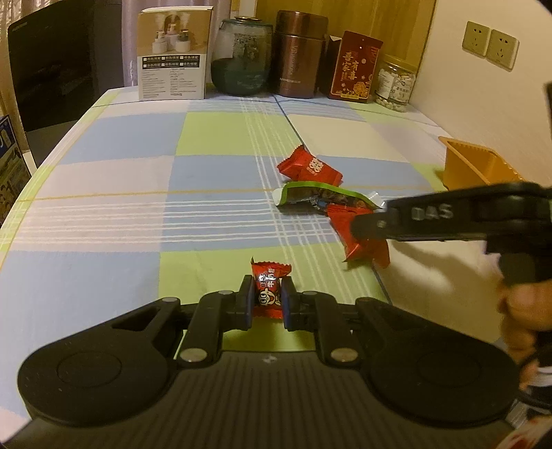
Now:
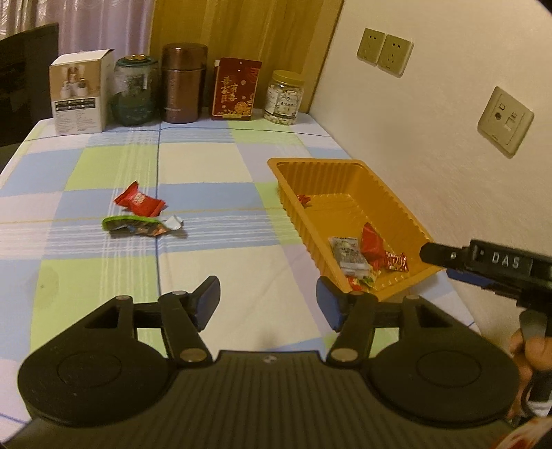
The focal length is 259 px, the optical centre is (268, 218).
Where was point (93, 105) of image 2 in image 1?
[196, 64]
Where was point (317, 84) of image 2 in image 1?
[418, 74]
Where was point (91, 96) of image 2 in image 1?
[195, 52]
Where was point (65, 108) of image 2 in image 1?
[156, 66]
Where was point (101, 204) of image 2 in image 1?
[243, 174]
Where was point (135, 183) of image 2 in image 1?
[303, 147]
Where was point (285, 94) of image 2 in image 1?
[401, 79]
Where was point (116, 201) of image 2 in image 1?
[278, 168]
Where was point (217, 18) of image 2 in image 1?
out of view
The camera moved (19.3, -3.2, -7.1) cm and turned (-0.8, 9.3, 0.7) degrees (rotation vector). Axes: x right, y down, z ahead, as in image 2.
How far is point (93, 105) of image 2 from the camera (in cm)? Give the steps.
Same point in image 1: (196, 64)
Lens distortion: too large to triangulate
Estimated depth: about 43.8 cm
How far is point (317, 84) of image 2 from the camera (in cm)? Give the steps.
Same point in image 1: (418, 74)
Lens distortion: too large to triangulate
Estimated depth: about 73.0 cm
